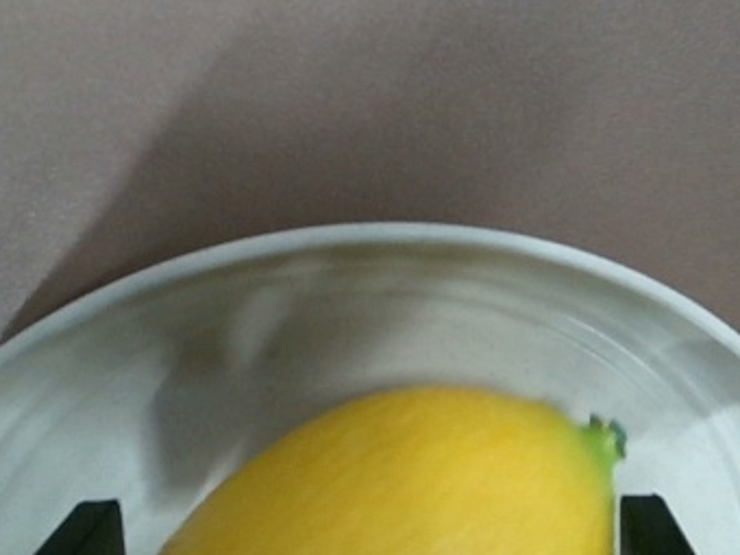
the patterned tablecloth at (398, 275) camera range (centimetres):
Not in frame.
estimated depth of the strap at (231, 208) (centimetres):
No strap in this image.
